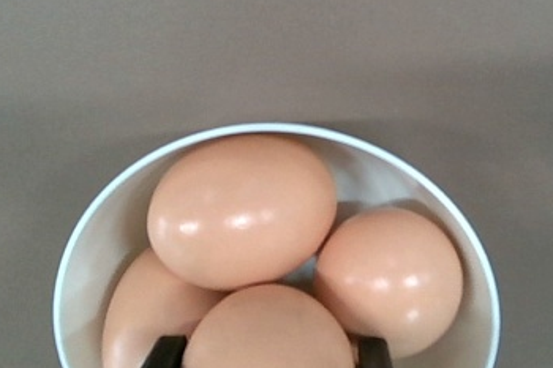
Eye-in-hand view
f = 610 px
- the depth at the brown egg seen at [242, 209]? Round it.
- 15 centimeters
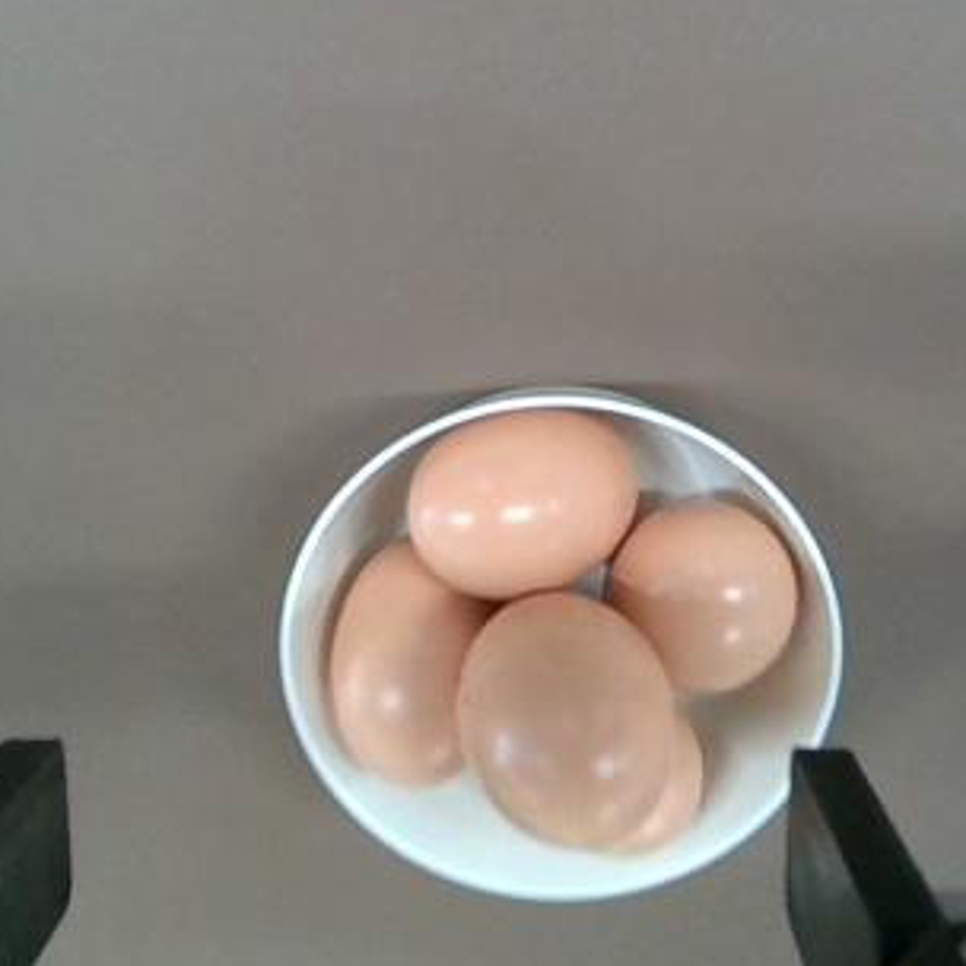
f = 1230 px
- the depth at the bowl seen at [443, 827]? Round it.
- 27 centimeters
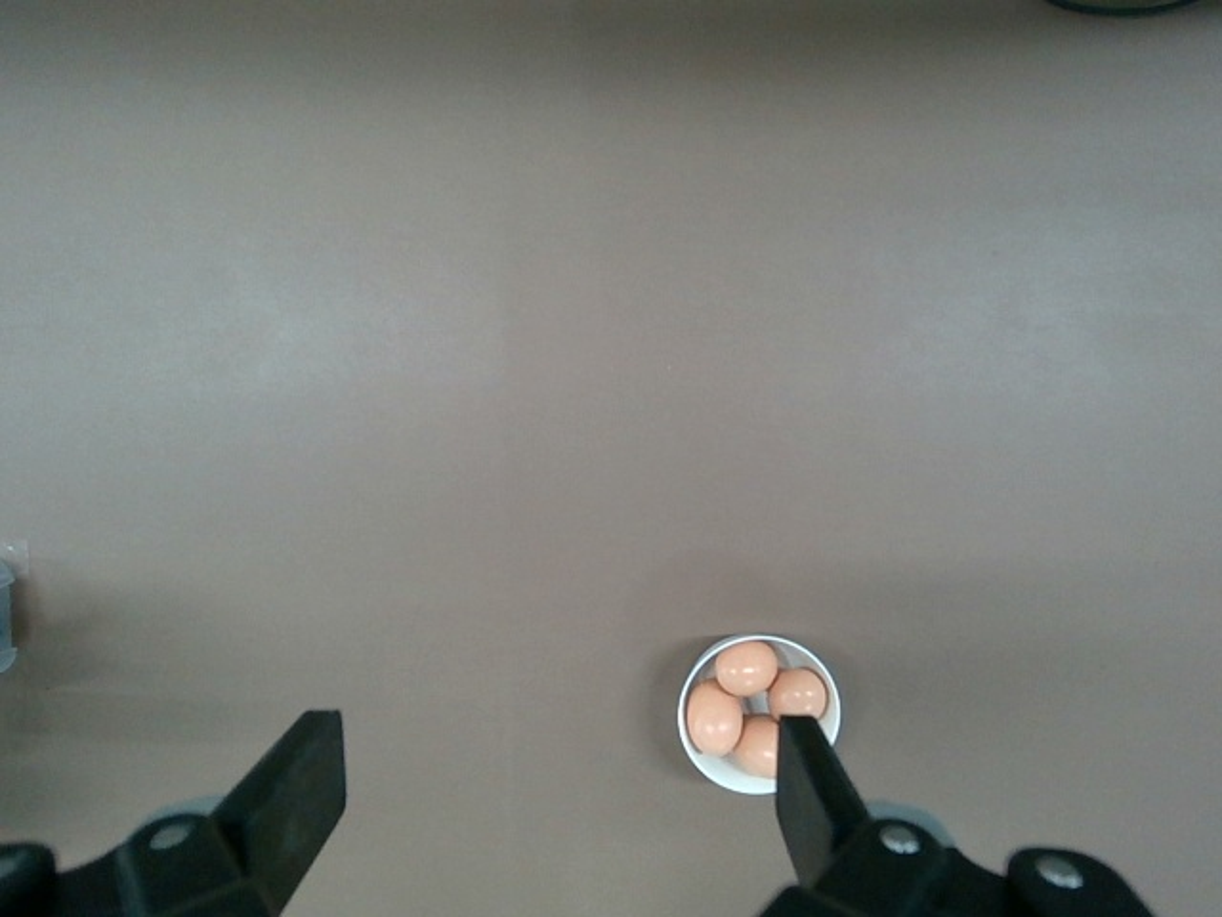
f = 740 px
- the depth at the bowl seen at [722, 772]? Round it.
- 54 centimeters
